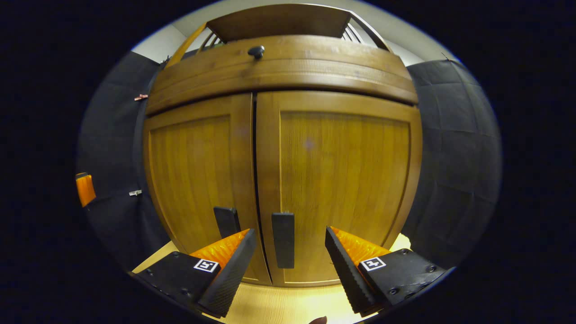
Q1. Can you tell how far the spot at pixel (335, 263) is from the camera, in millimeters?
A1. 88 millimeters.

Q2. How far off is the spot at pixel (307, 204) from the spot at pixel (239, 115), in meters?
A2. 0.171 meters.

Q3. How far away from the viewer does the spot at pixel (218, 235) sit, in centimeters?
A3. 21.8 centimeters.

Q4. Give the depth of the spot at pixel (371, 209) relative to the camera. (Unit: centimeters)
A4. 19.8 centimeters.

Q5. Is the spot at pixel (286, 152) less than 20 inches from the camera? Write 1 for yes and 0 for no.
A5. 1

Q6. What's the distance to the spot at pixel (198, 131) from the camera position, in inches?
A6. 7.2 inches.

